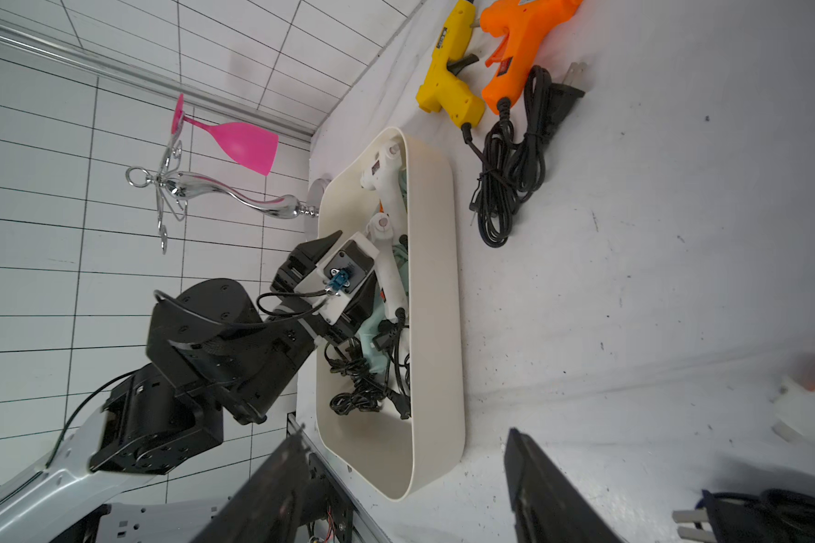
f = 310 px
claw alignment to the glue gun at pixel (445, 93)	right by 4.0 cm, then up by 10.3 cm
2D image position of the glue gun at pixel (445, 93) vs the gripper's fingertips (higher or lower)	higher
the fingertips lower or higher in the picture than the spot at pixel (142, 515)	higher
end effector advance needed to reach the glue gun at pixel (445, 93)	33.9 cm
